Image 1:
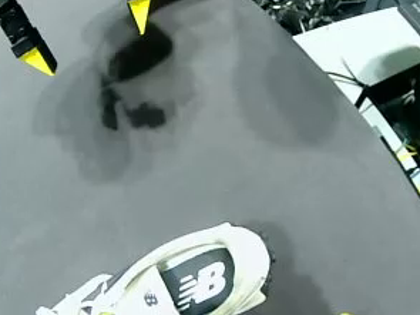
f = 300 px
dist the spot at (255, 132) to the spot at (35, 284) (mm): 339
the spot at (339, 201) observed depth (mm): 325
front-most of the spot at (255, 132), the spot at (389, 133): spot at (255, 132)
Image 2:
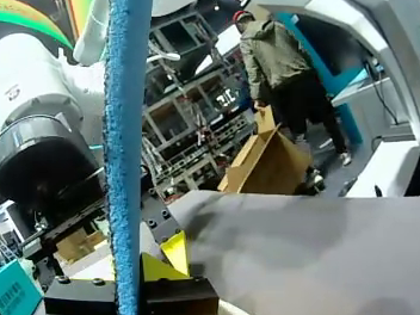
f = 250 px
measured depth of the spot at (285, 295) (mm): 218
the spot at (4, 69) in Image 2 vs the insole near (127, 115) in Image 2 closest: insole near (127, 115) in Image 2
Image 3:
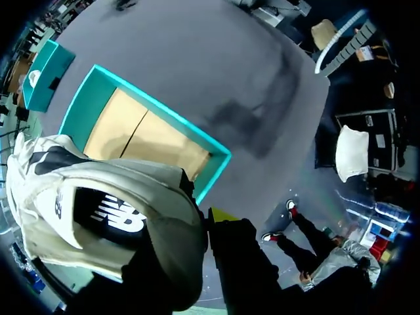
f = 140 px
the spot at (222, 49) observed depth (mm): 348
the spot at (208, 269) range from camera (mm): 402
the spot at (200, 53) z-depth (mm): 345
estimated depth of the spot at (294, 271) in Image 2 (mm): 246
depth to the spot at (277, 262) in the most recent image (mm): 1306
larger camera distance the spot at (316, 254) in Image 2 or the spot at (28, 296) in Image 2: spot at (28, 296) in Image 2
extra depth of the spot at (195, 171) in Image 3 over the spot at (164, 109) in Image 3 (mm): 152
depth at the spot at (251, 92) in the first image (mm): 391
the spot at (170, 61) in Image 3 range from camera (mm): 339
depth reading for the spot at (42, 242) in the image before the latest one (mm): 171
